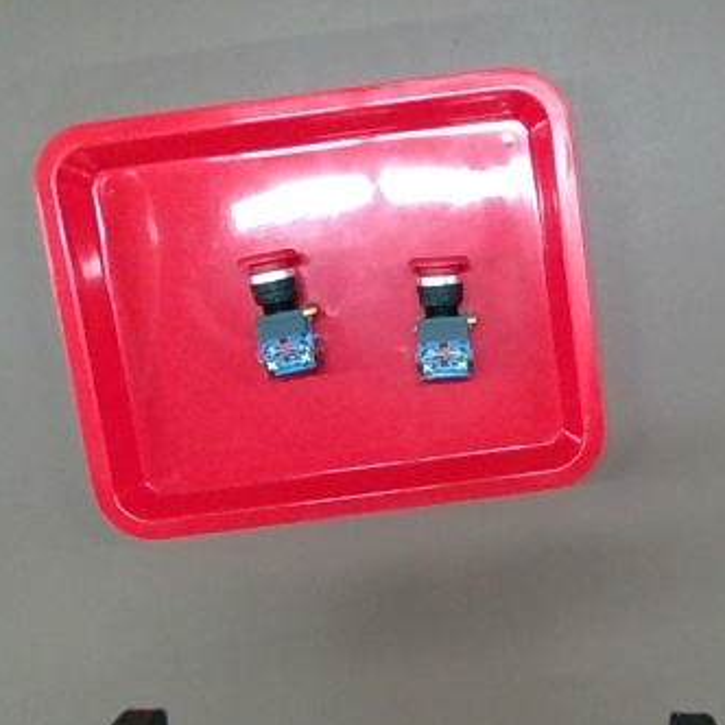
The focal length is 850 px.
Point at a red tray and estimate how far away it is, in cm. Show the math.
Position in the image: (376, 177)
Edges: (65, 339), (586, 270)
Size in the image = √((586 - 65)² + (339 - 270)²) = 526 px
Physical size ≈ 33.0 cm
Depth = focal length · physical size / size in the image = 850 · 33.0 / 526 = 53.3 cm
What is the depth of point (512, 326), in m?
0.560
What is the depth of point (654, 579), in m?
0.588
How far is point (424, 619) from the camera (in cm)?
58.8
